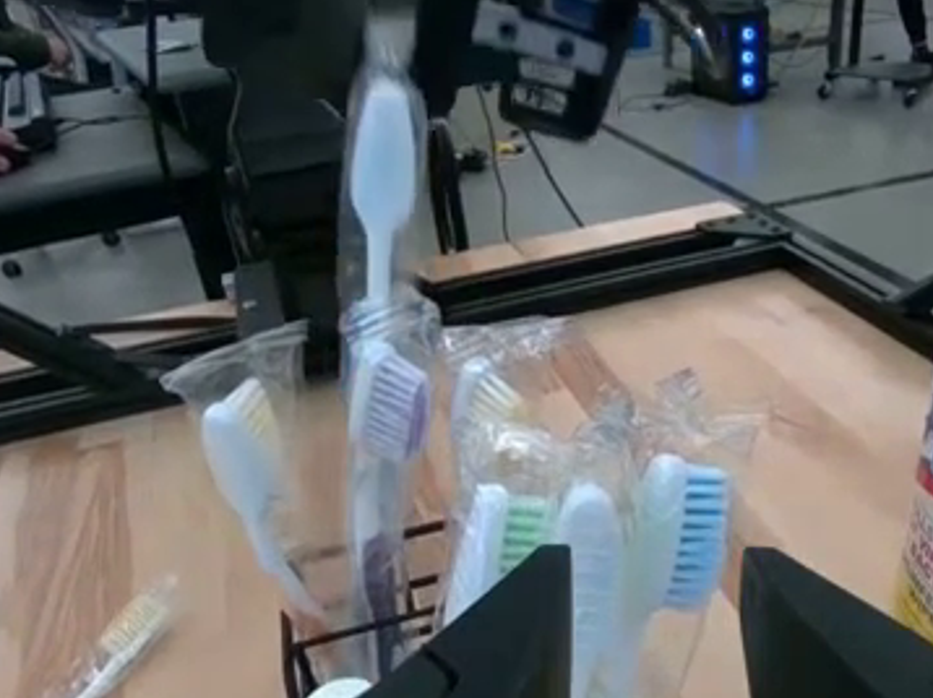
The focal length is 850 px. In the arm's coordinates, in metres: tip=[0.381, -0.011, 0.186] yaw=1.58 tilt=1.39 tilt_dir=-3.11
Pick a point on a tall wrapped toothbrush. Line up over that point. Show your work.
Tall wrapped toothbrush: pixel (381, 253)
Spot straight below the gripper: below the image
Error right in the image ≈ -0.056 m
Error up in the image ≈ 0.110 m
Image right, in the arm's axes = (cos(yaw), sin(yaw)) = (cos(1.58), sin(1.58)) = (-0.009, 1.000)
Image up, in the arm's axes = (-sin(yaw), cos(yaw)) = (-1.000, -0.009)
Move = error right × image right + error up × image up = -0.056 × (-0.009, 1.000) + 0.110 × (-1.000, -0.009) = (-0.109, -0.057) m
Target = tip + move = (0.381, -0.011) + (-0.109, -0.057) = (0.272, -0.068) m
Length of the move = √((-0.109)² + (-0.057)²) = 0.123 m
Lined up before moving (within 0.02 m)? 0.123 ≥ 0.02, so no
